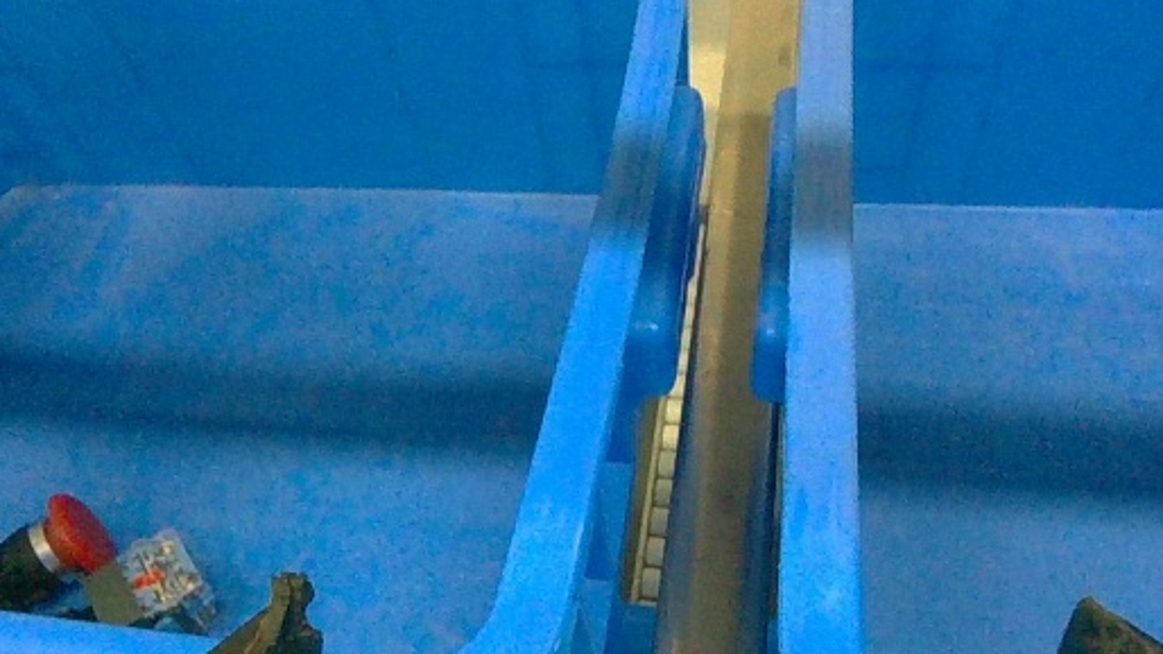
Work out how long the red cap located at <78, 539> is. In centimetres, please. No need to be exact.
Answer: 3 cm.
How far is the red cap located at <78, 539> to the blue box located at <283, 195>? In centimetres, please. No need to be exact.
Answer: 22 cm.
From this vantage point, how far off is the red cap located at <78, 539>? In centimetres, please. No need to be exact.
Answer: 35 cm.
